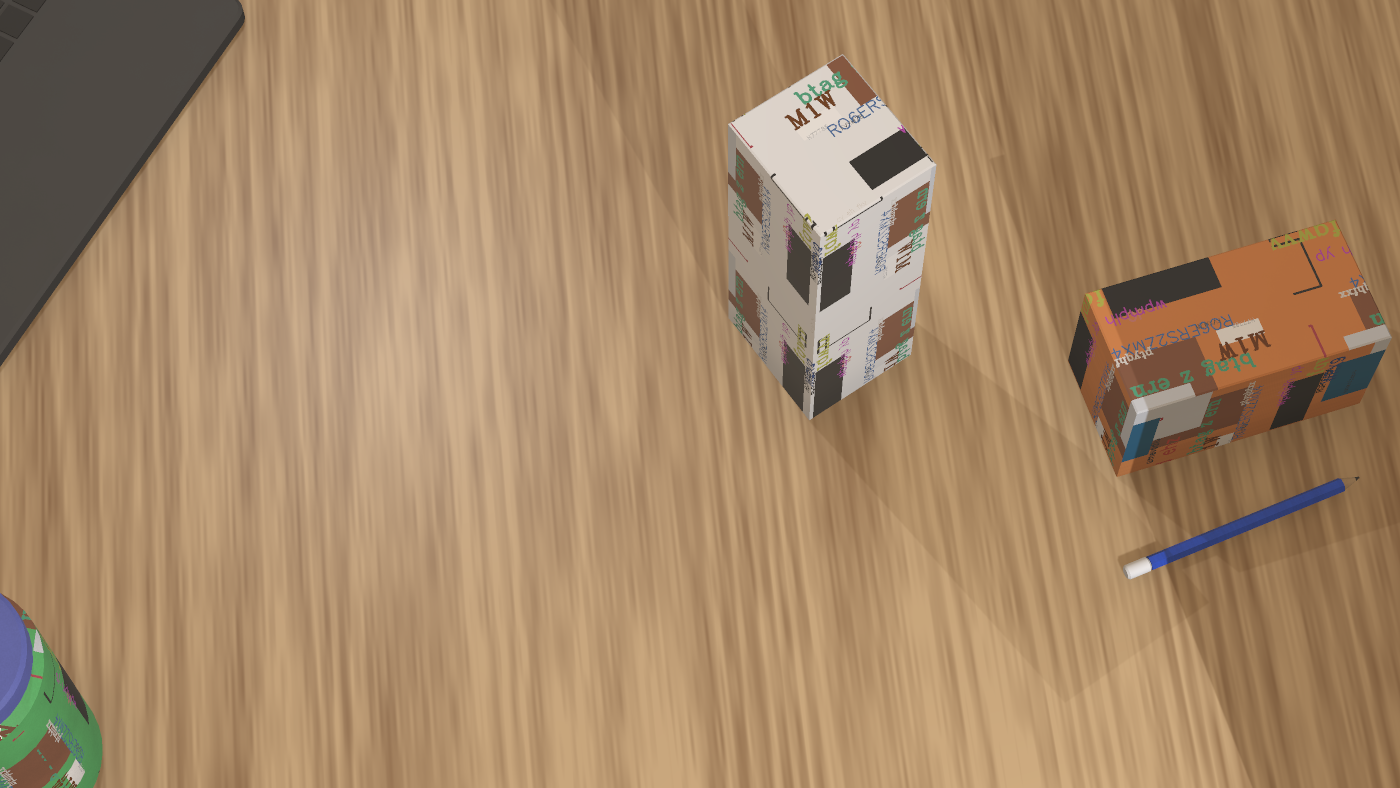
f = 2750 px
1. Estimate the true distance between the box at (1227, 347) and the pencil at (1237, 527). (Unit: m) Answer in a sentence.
The distance is about 0.10 m.
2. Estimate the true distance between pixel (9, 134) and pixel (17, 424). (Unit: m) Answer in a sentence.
The distance is about 0.17 m.
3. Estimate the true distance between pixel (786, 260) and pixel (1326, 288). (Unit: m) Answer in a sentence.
The distance is about 0.27 m.
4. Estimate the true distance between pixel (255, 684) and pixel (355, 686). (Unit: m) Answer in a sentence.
The distance is about 0.05 m.
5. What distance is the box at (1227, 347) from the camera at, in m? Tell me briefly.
Roughly 1.33 m.
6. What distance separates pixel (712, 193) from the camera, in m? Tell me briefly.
1.45 m, roughly.
